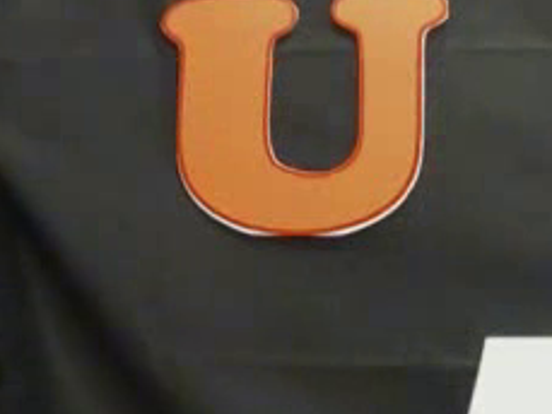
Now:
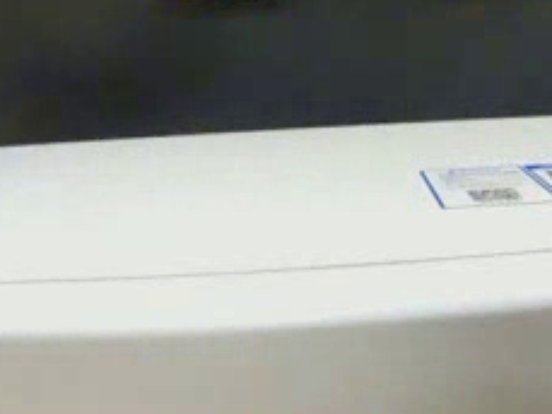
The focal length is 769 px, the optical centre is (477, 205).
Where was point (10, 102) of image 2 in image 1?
[470, 288]
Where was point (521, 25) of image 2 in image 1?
out of view
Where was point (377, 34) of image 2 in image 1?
out of view
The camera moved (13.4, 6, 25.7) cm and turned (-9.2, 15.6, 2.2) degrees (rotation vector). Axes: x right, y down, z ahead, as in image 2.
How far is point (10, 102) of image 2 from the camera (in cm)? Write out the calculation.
Match in image 1: (470, 288)
Lens distortion: too large to triangulate
Depth by eye ≈ 48.6 cm
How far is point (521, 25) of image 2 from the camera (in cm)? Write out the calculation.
Match in image 1: out of view, so can't triangulate
Depth by eye ≈ 57.9 cm
